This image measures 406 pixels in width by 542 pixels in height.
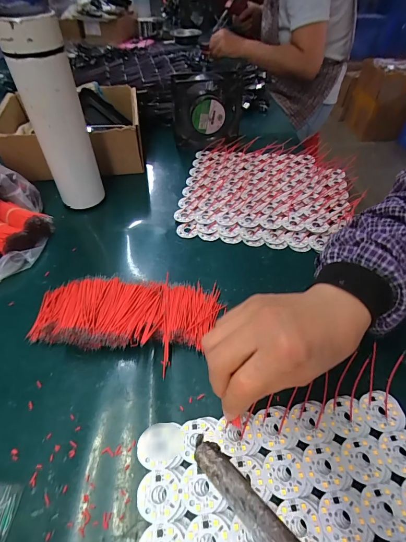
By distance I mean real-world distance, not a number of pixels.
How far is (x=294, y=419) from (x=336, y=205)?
12.68 inches

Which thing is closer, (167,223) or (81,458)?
(81,458)

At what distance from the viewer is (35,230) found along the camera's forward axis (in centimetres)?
39.0

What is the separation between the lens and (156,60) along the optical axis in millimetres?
616

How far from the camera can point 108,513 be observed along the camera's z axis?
216mm

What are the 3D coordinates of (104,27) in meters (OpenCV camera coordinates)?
(-0.351, -0.868, 1.079)

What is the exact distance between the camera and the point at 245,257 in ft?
1.283

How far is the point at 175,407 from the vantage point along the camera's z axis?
265 millimetres

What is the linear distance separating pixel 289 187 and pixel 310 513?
40.5 cm

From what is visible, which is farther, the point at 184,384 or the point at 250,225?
the point at 250,225

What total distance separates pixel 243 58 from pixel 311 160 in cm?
58.8

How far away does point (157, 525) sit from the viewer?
20.6 centimetres

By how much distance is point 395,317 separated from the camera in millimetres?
261

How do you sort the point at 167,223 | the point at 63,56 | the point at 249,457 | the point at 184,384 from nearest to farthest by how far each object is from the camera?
1. the point at 249,457
2. the point at 184,384
3. the point at 63,56
4. the point at 167,223

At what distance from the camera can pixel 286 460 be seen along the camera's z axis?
0.755ft

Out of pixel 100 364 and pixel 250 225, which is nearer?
pixel 100 364

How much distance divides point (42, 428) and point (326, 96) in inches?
46.97

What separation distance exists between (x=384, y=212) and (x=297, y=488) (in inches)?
10.57

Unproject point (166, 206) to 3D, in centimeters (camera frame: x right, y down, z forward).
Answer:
(-5.5, -9.9, 46.2)

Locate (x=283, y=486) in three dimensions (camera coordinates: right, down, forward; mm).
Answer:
(59, 156, 219)

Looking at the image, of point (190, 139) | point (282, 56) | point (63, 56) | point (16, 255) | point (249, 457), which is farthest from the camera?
point (282, 56)

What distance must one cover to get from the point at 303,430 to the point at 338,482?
0.128 ft

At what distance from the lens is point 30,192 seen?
0.427 metres
